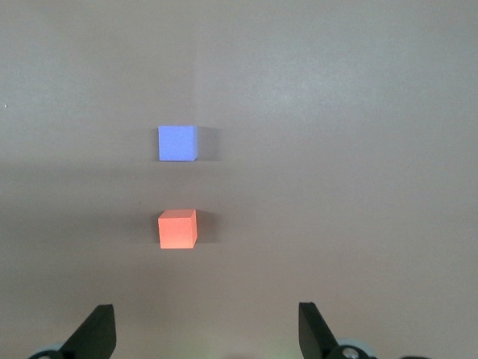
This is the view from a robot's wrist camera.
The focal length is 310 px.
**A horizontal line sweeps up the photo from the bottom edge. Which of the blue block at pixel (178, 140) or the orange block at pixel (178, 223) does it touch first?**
the orange block

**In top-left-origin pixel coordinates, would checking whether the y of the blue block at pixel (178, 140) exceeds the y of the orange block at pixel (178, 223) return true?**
no

